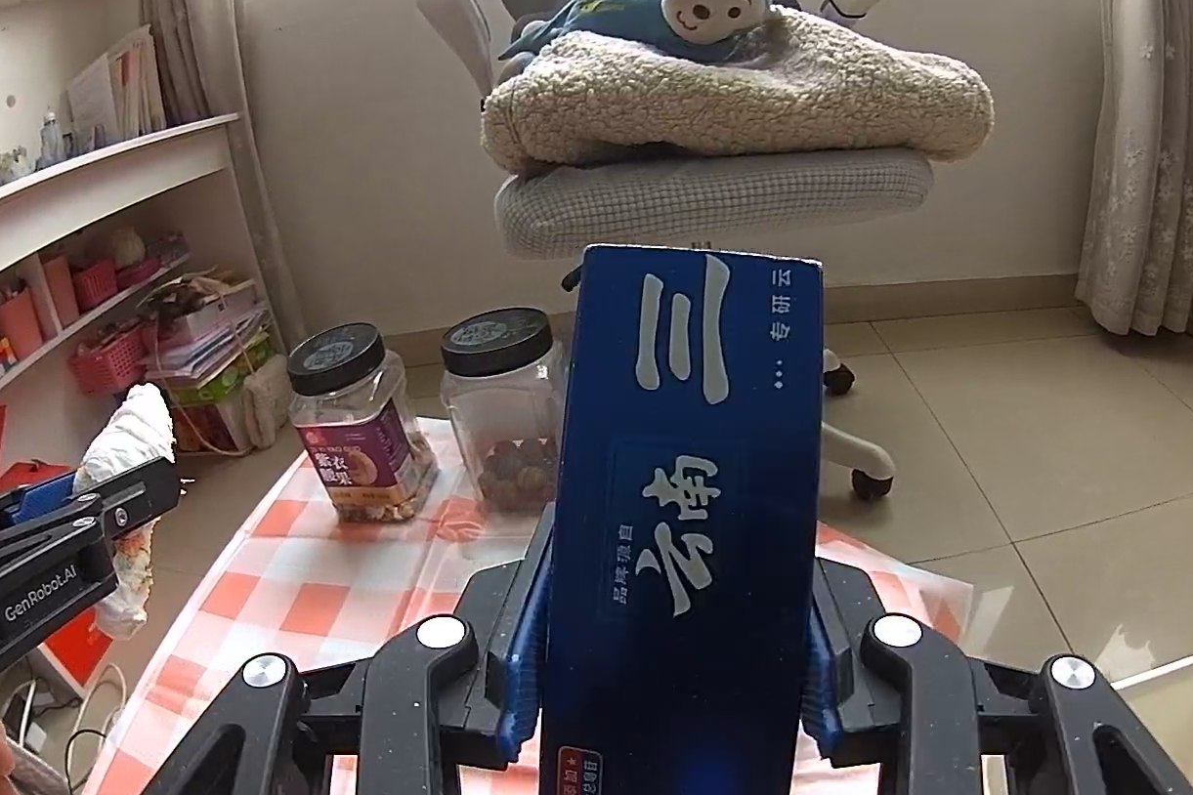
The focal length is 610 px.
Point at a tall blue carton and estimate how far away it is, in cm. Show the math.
Pixel: (691, 422)
Edge pixels: (553, 550), (811, 568)
Apparent size = sqrt((811 - 553)**2 + (568 - 550)**2) = 259 px
Physical size ~ 3.9 cm
Depth = focal length * physical size / apparent size = 610 * 3.9 / 259 = 9.2 cm
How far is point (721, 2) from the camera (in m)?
0.521
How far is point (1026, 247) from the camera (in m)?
1.296
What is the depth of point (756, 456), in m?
0.088
